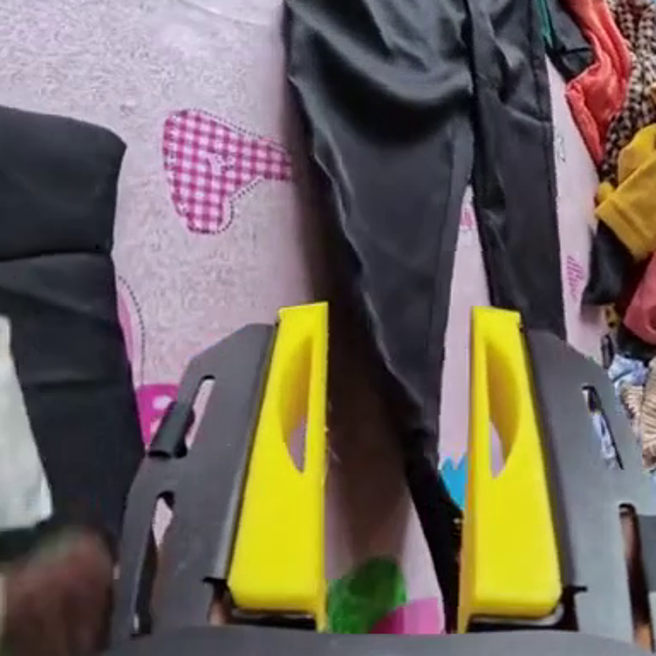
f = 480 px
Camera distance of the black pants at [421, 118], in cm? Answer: About 47.5 cm from the camera.
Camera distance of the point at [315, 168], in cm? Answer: About 40.0 cm from the camera.
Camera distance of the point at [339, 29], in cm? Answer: About 41.0 cm from the camera.
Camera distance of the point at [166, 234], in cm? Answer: About 31.6 cm from the camera.
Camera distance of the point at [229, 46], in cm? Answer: About 34.5 cm from the camera.
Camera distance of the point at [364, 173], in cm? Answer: About 43.2 cm from the camera.
